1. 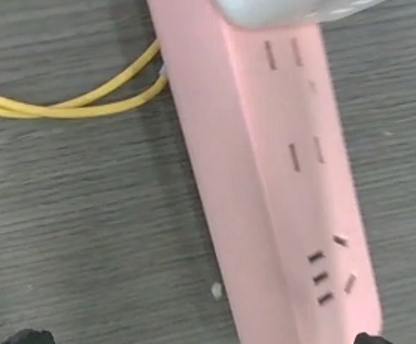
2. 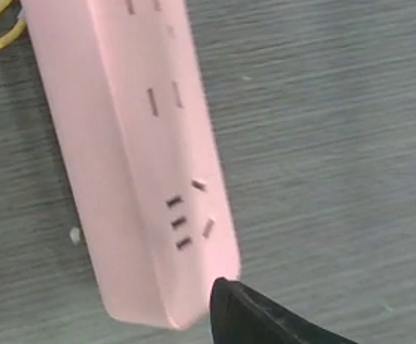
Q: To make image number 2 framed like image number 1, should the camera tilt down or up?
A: up
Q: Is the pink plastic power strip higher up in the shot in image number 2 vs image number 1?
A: yes
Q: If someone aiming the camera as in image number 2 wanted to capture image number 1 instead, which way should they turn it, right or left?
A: left
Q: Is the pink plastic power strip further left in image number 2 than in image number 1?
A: yes
